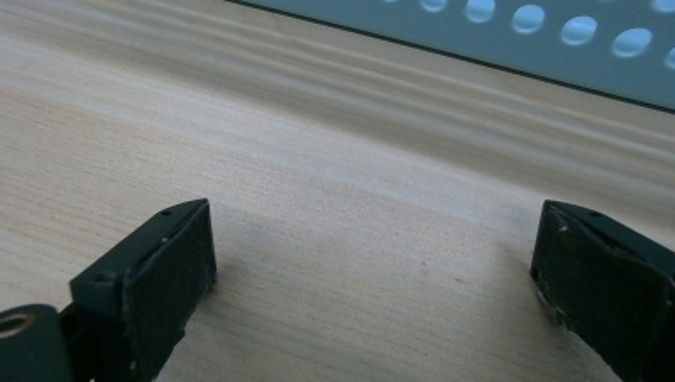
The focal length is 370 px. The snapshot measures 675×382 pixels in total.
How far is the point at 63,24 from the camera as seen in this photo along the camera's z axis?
0.149 metres

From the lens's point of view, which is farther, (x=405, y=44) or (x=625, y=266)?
(x=405, y=44)

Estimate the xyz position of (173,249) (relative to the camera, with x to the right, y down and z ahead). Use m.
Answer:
(-0.030, 0.011, 0.068)

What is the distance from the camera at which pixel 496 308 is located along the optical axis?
0.095 metres

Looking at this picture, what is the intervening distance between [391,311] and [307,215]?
3.6 cm

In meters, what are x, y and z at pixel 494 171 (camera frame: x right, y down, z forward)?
(0.049, -0.006, 0.114)

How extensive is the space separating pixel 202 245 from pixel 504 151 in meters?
0.095

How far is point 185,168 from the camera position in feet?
0.381

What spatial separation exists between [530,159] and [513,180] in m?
0.010

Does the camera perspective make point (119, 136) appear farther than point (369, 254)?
Yes

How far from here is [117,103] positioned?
129mm

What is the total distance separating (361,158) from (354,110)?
0.064 ft

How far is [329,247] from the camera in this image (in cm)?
10.3

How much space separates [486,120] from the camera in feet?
0.404

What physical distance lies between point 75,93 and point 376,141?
0.109m

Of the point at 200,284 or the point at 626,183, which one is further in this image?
the point at 626,183

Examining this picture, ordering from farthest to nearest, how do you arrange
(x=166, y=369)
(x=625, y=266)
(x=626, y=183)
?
(x=626, y=183) > (x=166, y=369) > (x=625, y=266)

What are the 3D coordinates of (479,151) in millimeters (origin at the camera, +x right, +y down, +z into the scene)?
(46, -13, 118)

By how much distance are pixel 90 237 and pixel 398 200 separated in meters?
0.090

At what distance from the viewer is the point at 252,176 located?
114mm

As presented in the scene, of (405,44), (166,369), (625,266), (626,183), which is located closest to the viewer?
(625,266)

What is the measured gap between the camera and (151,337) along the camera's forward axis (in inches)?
2.41

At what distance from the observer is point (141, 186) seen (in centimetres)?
11.3
